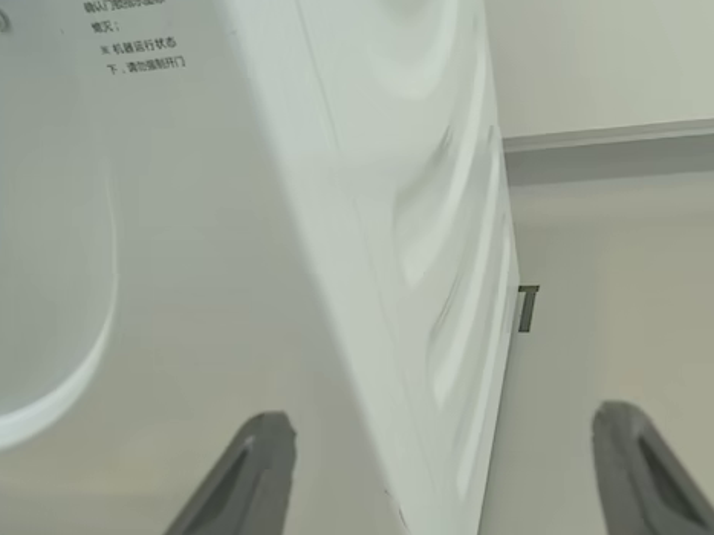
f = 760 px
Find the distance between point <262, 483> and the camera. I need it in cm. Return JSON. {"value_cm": 9.5}
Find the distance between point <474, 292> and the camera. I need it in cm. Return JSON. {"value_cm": 56.3}
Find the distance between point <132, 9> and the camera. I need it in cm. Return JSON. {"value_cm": 25.9}
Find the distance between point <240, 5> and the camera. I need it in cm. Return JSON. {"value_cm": 25.6}
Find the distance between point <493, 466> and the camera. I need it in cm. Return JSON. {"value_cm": 63.5}
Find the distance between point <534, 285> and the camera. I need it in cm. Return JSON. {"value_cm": 83.5}
